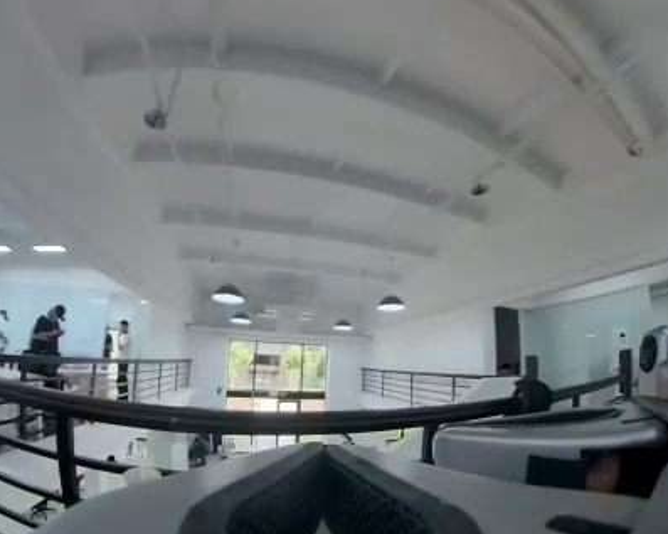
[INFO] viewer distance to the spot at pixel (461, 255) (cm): 530.6
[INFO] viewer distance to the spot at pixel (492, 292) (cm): 444.0
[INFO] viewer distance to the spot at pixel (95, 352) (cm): 364.1
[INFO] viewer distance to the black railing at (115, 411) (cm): 56.7
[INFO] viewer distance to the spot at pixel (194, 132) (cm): 301.7
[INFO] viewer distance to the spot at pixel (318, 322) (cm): 766.6
